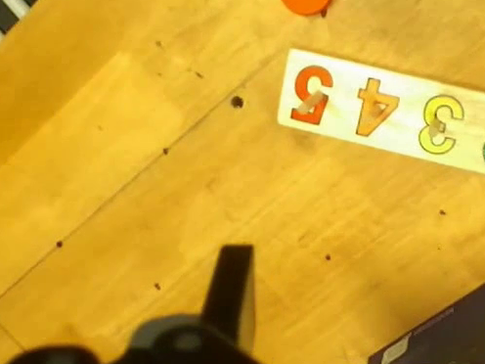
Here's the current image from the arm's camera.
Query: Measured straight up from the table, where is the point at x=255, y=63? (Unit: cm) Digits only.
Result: 0.0
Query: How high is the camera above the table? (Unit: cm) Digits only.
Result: 49.1
